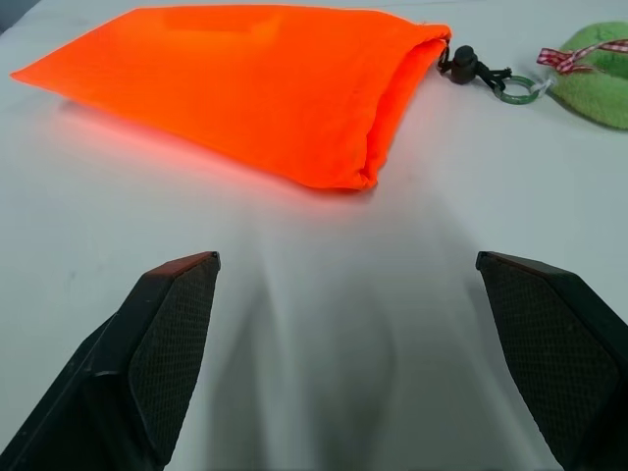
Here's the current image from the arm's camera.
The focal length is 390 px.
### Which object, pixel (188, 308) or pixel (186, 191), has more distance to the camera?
Pixel (186, 191).

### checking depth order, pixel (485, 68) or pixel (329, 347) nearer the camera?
Pixel (329, 347).

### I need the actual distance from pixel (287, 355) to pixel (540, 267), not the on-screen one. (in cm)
Approx. 7.4 cm.

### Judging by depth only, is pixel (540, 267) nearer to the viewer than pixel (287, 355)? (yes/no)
Yes.

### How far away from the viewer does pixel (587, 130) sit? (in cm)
Approx. 18.1 cm.

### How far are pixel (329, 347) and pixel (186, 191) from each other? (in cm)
Approx. 9.6 cm.

